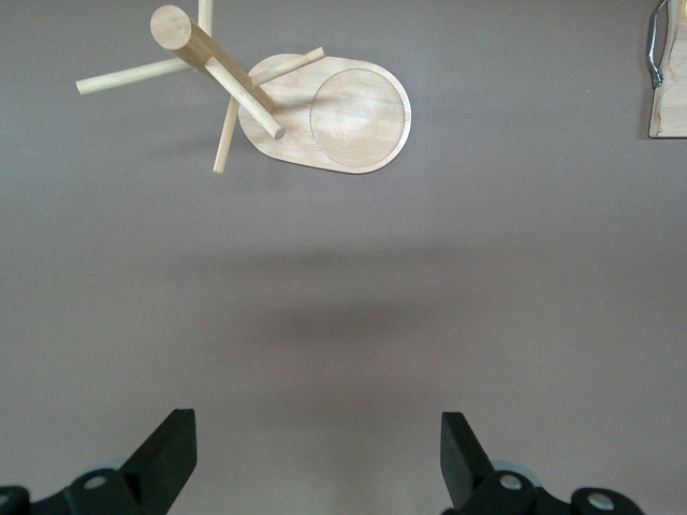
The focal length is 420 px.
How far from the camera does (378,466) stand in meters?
0.632

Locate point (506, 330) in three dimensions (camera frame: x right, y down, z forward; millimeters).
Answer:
(225, 97, 586)

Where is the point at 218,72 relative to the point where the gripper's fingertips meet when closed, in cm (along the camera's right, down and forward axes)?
(-7.6, -19.0, 11.3)

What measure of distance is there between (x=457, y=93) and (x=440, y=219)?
0.158 metres

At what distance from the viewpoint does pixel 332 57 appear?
1.643ft

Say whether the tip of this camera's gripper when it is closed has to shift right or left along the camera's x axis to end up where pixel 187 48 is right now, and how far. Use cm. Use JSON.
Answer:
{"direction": "left", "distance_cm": 8.6}

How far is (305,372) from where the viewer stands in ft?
1.959

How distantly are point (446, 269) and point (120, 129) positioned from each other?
0.459 metres

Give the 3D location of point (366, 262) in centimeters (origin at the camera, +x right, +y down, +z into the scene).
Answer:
(2.7, 0.0, 56.3)

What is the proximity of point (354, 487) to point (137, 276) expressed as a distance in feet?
1.477

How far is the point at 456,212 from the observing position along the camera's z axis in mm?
549

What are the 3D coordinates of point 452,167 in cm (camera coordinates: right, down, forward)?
(13.6, -12.2, 53.7)

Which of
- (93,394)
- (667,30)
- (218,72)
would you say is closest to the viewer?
(218,72)

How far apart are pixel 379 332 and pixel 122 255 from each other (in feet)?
1.196

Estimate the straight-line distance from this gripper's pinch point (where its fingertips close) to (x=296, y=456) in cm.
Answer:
52.2

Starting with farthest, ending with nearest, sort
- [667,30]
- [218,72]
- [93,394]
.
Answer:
1. [93,394]
2. [667,30]
3. [218,72]

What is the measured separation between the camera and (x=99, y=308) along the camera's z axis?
57.4 centimetres

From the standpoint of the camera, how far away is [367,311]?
57.8cm

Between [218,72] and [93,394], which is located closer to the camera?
[218,72]

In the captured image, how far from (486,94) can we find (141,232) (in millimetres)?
481

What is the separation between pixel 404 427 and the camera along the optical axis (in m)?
0.618

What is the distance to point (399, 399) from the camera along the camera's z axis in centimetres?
60.8

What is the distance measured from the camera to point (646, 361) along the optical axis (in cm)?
59.7

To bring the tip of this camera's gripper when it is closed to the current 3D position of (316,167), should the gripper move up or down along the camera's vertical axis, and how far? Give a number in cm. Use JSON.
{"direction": "up", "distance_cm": 18.3}

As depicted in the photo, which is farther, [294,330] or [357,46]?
[294,330]

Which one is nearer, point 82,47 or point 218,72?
point 218,72

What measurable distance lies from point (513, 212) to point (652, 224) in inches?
7.48
